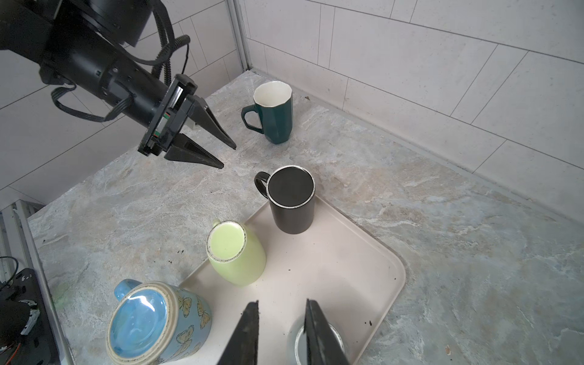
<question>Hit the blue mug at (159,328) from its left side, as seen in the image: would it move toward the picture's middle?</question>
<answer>Yes.</answer>
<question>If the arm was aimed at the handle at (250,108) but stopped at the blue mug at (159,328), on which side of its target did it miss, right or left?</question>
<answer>Left.</answer>
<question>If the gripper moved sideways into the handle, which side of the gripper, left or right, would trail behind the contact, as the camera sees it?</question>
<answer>Right.</answer>
